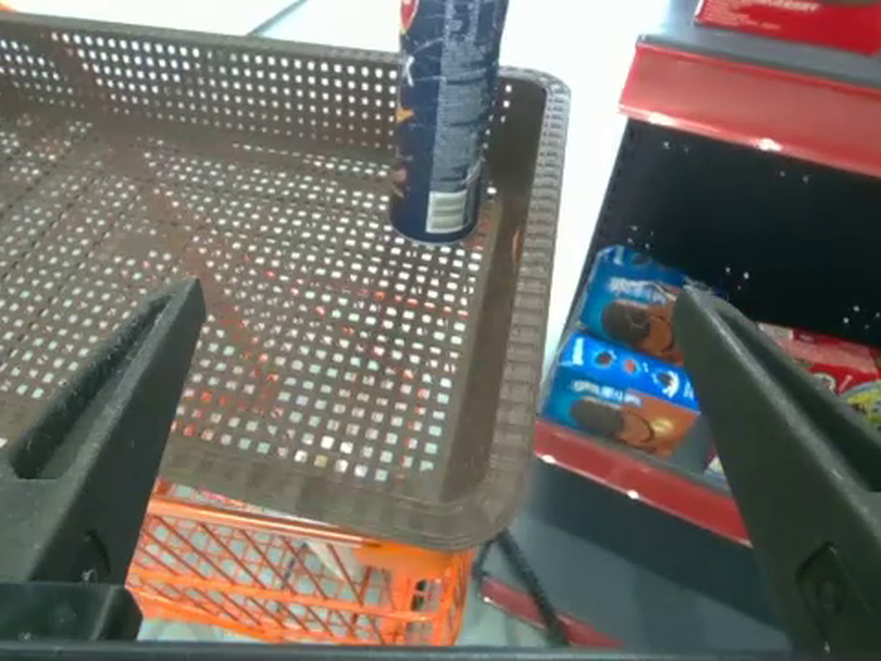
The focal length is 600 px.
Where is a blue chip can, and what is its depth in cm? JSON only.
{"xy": [446, 129], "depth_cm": 34.4}
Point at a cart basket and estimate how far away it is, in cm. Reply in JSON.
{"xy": [22, 239], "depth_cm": 42.8}
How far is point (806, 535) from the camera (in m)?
0.08
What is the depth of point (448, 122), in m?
0.34
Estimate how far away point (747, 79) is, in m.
0.33
